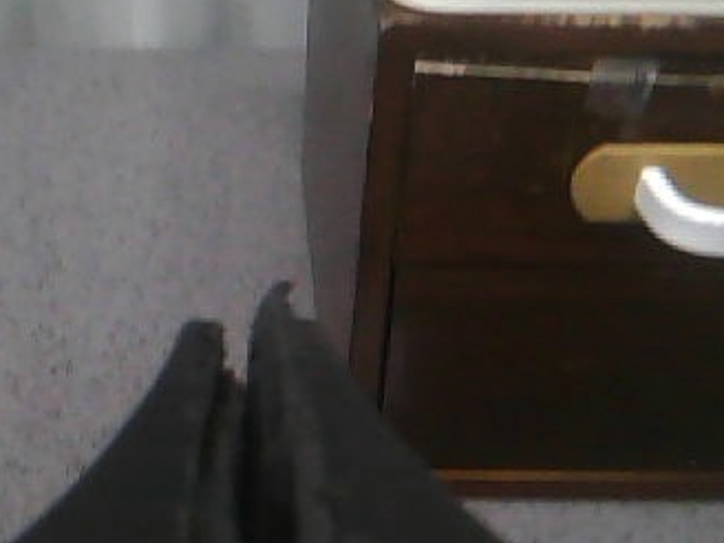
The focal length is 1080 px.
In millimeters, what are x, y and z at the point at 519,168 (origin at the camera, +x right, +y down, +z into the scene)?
(51, -34, 356)

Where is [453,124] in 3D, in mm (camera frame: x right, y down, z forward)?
(29, -47, 345)

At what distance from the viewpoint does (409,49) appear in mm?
331

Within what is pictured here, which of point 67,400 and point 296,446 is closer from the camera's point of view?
point 296,446

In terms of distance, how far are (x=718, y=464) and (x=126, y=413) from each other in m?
0.241

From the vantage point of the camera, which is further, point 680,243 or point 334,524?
point 680,243

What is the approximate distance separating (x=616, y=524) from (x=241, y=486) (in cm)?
36.2

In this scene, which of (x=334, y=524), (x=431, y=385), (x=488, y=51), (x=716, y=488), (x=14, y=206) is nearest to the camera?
(x=334, y=524)

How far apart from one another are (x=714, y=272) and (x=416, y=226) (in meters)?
0.105

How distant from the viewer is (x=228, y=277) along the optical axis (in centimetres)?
55.9

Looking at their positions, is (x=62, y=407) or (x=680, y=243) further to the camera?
(x=62, y=407)

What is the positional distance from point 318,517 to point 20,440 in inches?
16.07

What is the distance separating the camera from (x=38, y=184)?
0.622 meters

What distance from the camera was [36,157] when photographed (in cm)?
64.5

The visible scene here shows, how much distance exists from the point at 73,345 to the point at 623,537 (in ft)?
0.828

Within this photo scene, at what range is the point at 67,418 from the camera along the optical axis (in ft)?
1.543

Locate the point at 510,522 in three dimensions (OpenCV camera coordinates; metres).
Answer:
(0.056, 0.095, 0.440)

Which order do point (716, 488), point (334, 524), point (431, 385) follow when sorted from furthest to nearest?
point (716, 488) > point (431, 385) > point (334, 524)

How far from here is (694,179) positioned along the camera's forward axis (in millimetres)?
360

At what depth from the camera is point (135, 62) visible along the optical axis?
0.764 metres

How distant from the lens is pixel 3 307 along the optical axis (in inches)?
20.74

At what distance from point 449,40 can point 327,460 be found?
0.257m

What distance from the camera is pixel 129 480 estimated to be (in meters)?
0.084
